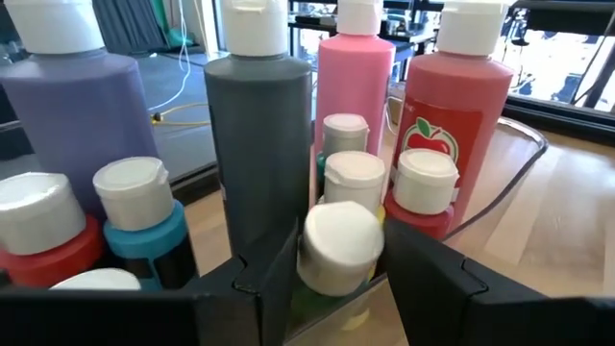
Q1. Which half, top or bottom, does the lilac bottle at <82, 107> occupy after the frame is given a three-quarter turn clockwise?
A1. bottom

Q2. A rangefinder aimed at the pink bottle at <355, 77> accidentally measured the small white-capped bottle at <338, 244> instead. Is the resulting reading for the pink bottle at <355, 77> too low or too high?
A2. too low

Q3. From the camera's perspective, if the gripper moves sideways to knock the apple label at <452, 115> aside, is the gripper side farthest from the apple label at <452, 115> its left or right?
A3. left

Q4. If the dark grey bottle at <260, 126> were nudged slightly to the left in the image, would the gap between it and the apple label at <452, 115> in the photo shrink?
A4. no

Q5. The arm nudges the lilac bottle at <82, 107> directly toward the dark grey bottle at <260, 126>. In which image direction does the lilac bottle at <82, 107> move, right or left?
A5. right

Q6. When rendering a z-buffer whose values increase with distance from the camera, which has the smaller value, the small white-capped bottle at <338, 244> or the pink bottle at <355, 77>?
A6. the small white-capped bottle

